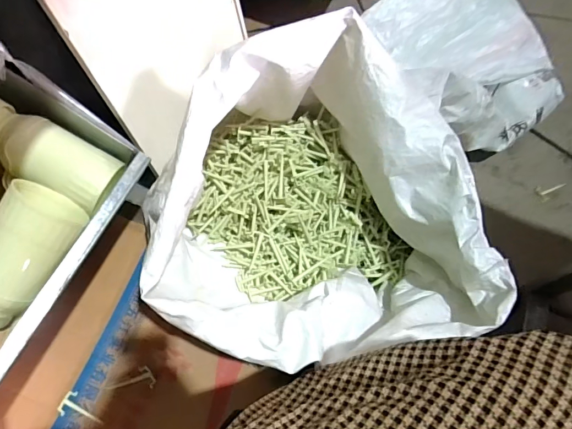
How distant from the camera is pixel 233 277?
843 mm

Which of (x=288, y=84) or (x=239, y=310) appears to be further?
(x=288, y=84)

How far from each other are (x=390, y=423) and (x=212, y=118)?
1.720 feet

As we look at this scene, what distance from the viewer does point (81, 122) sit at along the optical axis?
710mm

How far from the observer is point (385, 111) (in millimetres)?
737

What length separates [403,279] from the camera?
91.3 cm

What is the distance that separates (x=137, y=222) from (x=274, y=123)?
405 millimetres

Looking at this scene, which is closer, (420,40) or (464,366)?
(464,366)

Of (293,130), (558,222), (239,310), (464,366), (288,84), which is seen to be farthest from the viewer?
(558,222)

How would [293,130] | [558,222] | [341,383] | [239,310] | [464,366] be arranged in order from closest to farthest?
[464,366] < [341,383] < [239,310] < [293,130] < [558,222]

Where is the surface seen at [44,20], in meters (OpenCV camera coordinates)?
(-0.433, -0.345, 0.677)

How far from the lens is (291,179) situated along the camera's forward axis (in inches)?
34.50

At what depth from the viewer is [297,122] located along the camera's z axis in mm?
936

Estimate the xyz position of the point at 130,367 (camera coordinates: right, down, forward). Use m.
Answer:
(-0.336, 0.330, 0.778)

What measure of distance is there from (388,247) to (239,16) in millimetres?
782

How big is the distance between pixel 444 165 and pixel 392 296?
0.952 feet

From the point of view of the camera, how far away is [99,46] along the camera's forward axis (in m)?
0.775

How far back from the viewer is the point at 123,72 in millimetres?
845

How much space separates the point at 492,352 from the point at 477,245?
33.9 centimetres

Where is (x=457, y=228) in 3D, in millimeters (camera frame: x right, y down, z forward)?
(308, 29, 745)

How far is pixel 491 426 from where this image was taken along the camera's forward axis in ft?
1.217

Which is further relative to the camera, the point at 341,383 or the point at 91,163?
the point at 91,163

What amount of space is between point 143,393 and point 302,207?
20.75 inches
